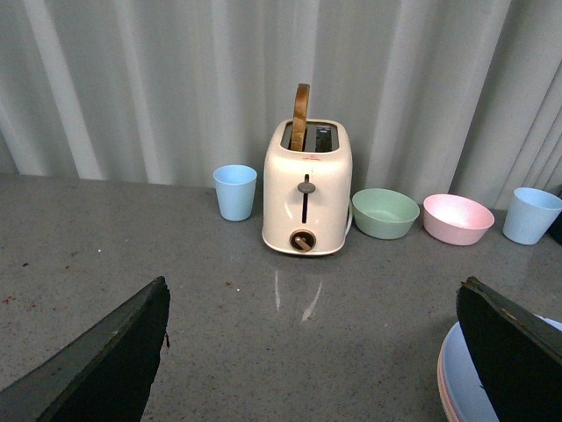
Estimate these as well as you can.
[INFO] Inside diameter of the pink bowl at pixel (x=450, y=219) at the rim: 11 cm
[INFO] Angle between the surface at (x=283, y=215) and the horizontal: 88°
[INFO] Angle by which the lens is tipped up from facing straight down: 60°
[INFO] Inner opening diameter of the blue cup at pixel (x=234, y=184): 7 cm
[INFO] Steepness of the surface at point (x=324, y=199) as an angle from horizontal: 88°
